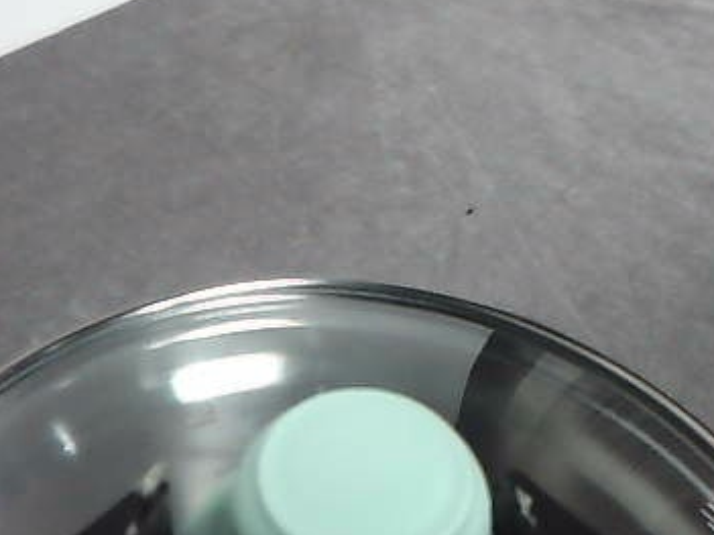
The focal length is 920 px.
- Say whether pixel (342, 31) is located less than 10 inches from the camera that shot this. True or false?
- False
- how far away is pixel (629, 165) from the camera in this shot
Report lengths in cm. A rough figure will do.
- I'd estimate 49 centimetres.
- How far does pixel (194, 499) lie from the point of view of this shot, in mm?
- 158 millimetres, roughly.
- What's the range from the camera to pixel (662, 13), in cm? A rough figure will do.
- I'd say 64 centimetres.
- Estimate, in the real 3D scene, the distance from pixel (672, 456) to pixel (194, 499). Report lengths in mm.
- About 84 millimetres.
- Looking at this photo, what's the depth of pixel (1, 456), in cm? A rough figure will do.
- Looks like 16 centimetres.
